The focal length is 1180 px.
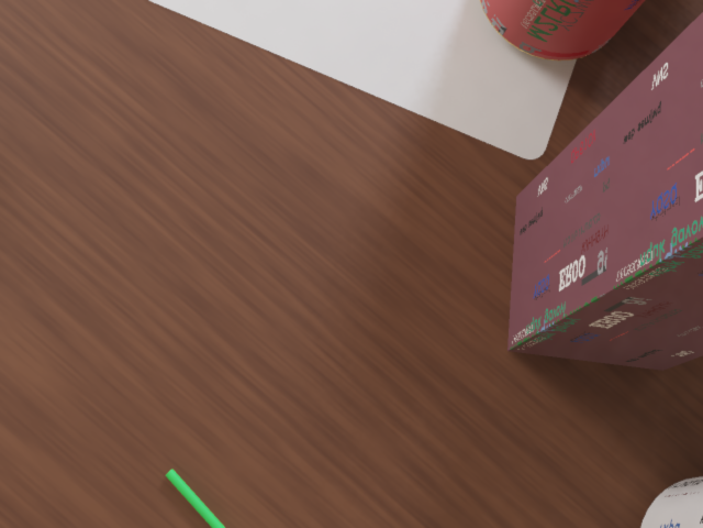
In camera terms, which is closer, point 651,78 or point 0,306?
point 651,78

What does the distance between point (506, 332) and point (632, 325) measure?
8.2cm

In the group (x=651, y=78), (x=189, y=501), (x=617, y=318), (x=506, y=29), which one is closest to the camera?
(x=651, y=78)

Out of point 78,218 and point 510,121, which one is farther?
point 510,121

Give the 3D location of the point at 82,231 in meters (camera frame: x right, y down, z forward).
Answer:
(-0.114, -0.014, 0.501)

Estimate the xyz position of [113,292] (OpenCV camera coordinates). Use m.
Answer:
(-0.100, 0.012, 0.497)

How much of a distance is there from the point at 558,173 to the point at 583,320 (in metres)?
0.07

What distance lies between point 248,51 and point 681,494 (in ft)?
0.88

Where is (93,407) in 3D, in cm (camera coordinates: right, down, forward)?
(-10.6, 5.9, 48.4)

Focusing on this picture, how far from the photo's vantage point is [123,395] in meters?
0.49

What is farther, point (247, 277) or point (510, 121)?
point (510, 121)

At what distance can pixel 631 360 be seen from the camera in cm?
51.3

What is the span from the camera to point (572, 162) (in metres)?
0.46

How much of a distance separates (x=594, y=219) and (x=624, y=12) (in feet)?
0.42

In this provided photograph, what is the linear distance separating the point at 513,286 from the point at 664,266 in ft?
0.51

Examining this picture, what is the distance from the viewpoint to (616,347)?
490 millimetres

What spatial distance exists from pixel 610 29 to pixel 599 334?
0.15m

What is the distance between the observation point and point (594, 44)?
0.54 m

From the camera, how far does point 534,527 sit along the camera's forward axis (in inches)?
19.78

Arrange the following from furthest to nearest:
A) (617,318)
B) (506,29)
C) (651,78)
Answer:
(506,29) > (617,318) > (651,78)

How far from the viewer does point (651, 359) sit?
507 millimetres

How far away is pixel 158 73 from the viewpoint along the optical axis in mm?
524

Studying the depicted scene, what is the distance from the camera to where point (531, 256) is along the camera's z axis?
0.50 m
